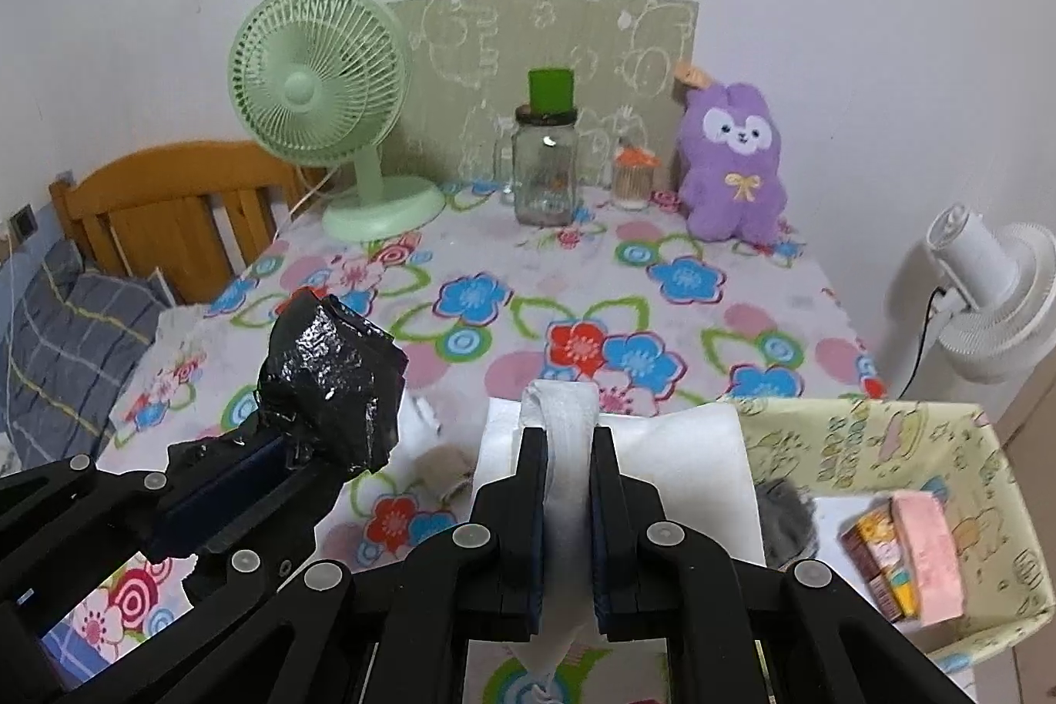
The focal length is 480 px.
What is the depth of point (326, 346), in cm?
11.9
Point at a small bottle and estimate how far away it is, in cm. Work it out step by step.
Pixel: (544, 144)
Edges: (513, 147), (576, 147)
Size in pixels = 576 - 513 = 63 px
Physical size ≈ 7.2 cm
Distance = focal length · physical size / size in pixels = 480 · 7.2 / 63 = 54.9 cm
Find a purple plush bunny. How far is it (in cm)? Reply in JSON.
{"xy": [732, 189], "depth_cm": 51.5}
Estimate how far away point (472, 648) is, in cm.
21.0
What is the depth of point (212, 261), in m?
0.767
